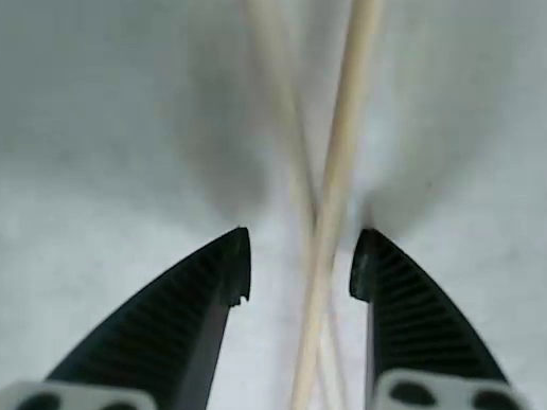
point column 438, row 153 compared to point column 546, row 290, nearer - point column 438, row 153
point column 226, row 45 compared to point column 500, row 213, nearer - point column 226, row 45
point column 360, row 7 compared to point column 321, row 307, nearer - point column 360, row 7
